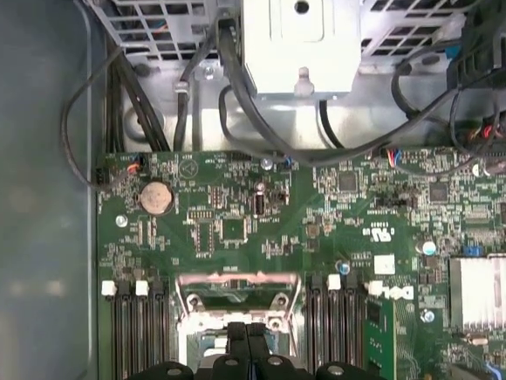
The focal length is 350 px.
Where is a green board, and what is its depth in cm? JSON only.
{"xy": [229, 216], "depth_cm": 22.3}
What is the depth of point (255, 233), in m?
0.222
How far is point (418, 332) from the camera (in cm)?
21.8
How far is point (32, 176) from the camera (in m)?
0.156
